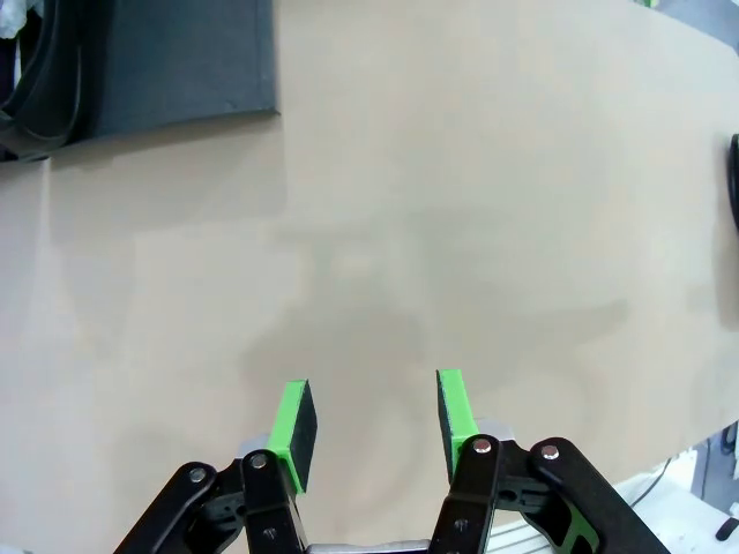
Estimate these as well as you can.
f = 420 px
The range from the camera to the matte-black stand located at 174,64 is 10 in.
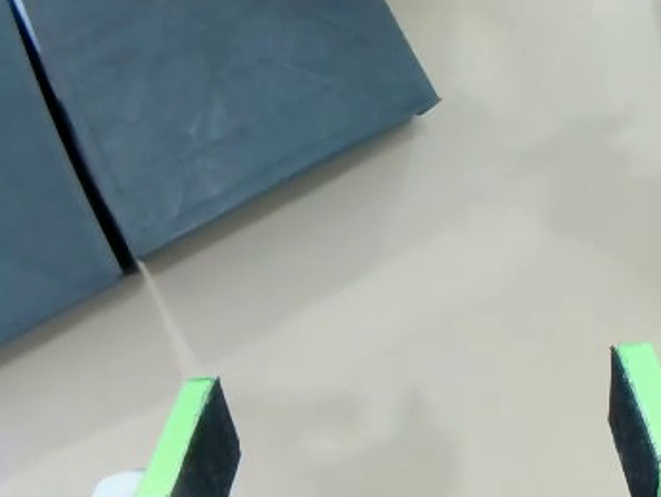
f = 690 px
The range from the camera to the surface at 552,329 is 18 in.
